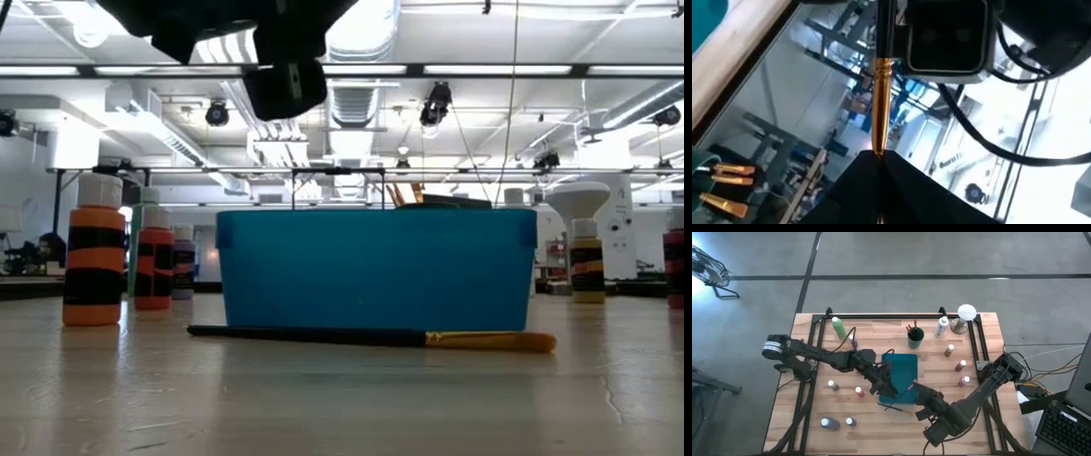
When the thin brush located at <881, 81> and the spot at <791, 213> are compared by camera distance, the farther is the spot at <791, 213>.
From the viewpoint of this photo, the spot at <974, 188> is 3.79m away.
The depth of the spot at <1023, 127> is 3.59m.
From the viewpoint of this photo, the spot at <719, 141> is 2.76m away.
